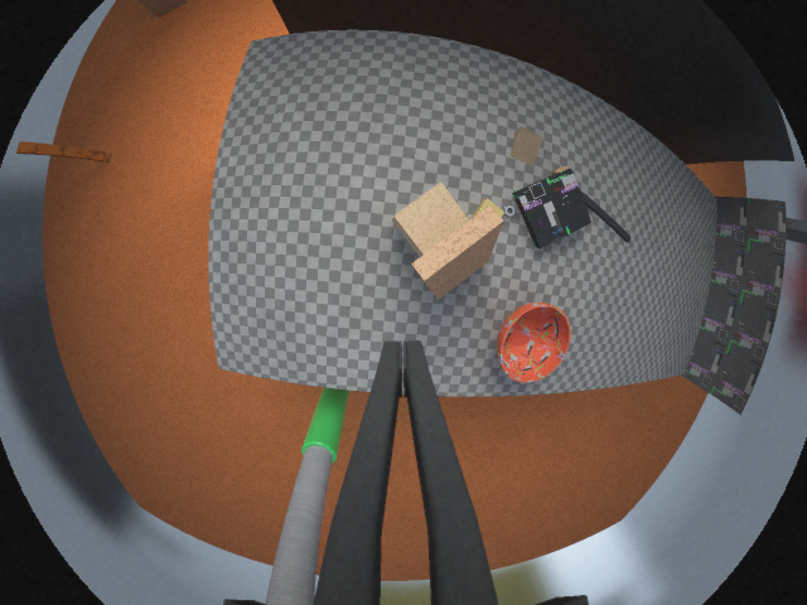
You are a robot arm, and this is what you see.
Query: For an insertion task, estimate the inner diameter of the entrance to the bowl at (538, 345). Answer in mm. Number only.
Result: 154
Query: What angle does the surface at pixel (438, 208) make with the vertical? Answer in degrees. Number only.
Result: 90
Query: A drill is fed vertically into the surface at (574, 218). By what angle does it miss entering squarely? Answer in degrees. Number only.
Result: 9
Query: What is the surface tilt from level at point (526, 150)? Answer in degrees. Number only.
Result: 22
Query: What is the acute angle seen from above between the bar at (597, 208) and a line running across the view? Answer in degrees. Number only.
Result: 23
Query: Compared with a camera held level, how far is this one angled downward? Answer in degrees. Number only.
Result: 75
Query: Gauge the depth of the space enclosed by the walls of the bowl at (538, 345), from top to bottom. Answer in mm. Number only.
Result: 72
